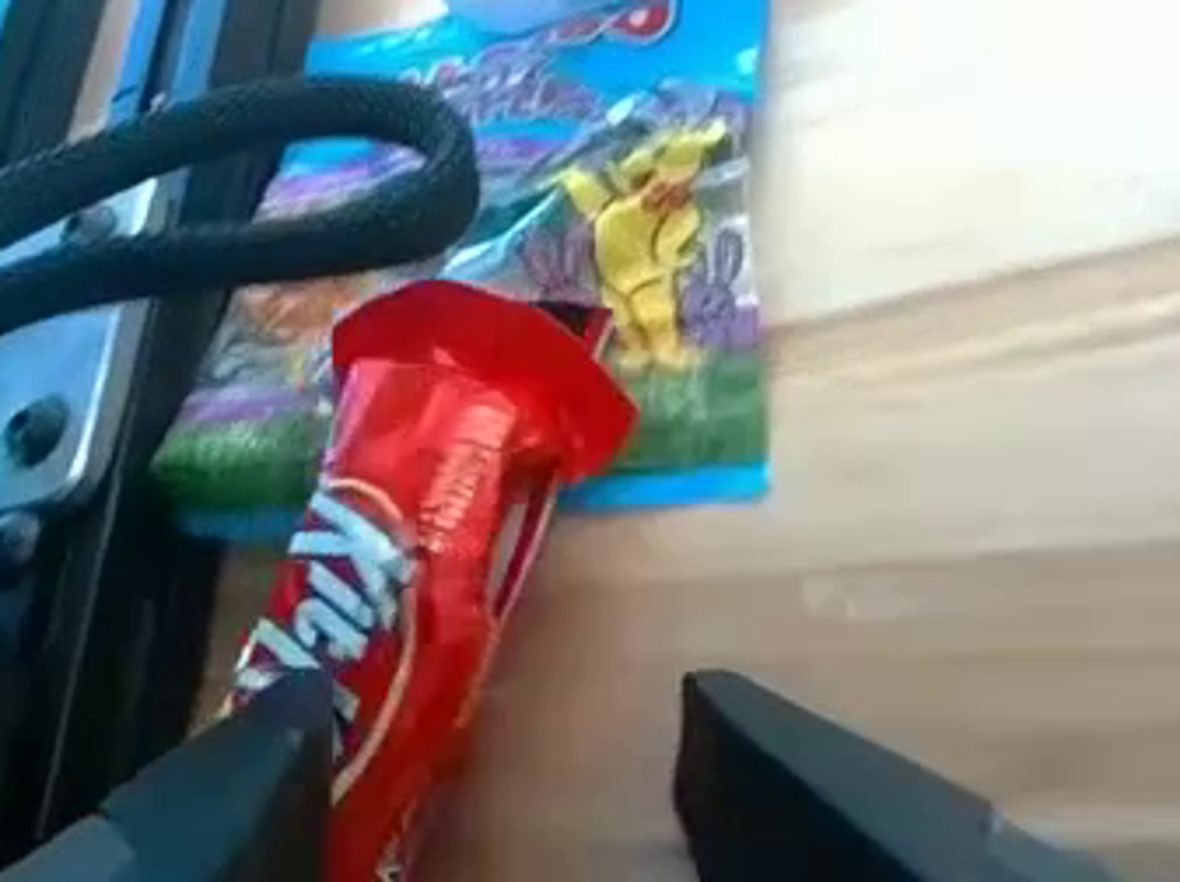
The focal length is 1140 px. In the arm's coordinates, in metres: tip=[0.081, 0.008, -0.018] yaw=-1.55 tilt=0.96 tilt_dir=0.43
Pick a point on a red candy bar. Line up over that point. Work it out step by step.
Red candy bar: pixel (414, 645)
Going straight down, the gripper lands at: (529, 726)
Gap right in the picture ≈ -0.005 m
Gap up in the picture ≈ 0.004 m
Picture right, in the arm's axes = (cos(yaw), sin(yaw)) = (cos(-1.55), sin(-1.55)) = (0.021, -1.000)
Picture up, in the arm's axes = (-sin(yaw), cos(yaw)) = (1.000, 0.021)
Move = gap right * picture right + gap up * picture up = -0.005 * (0.021, -1.000) + 0.004 * (1.000, 0.021) = (0.004, 0.005) m
New position = tip + move = (0.081, 0.008) + (0.004, 0.005) = (0.085, 0.013) m
Length of the move = sqrt(0.004^2 + 0.005^2) = 0.006 m
Lined up to begin with (within 0.02 m)? 0.006 < 0.02, so yes
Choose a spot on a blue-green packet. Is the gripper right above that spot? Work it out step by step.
Blue-green packet: pixel (646, 187)
Going straight down, the gripper lands at: (529, 726)
Gap right in the picture ≈ 0.018 m
Gap up in the picture ≈ 0.061 m
Picture right, in the arm's axes = (cos(yaw), sin(yaw)) = (cos(-1.55), sin(-1.55)) = (0.021, -1.000)
Picture up, in the arm's axes = (-sin(yaw), cos(yaw)) = (1.000, 0.021)
Move = gap right * picture right + gap up * picture up = 0.018 * (0.021, -1.000) + 0.061 * (1.000, 0.021) = (0.061, -0.017) m
New position = tip + move = (0.081, 0.008) + (0.061, -0.017) = (0.142, -0.009) m
Length of the move = sqrt(0.061^2 + (-0.017)^2) = 0.063 m
Lined up (within 0.02 m)? 0.063 >= 0.02, so no
